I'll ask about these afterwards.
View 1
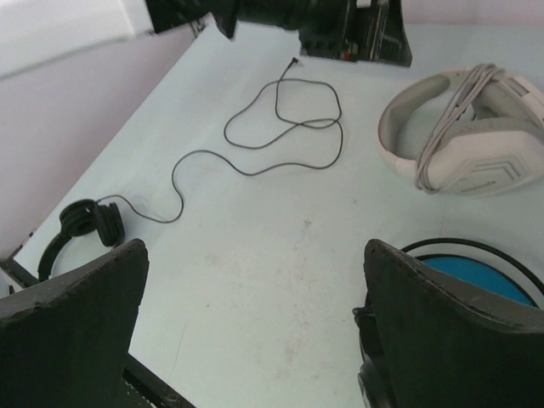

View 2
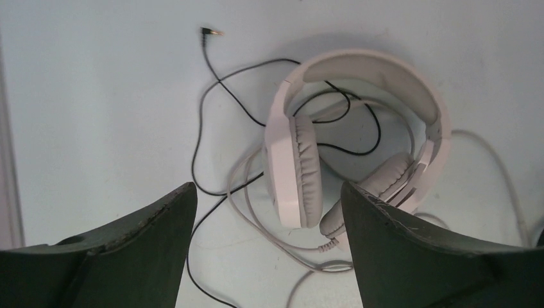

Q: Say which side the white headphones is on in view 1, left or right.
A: right
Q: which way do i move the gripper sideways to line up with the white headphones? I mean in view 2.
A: right
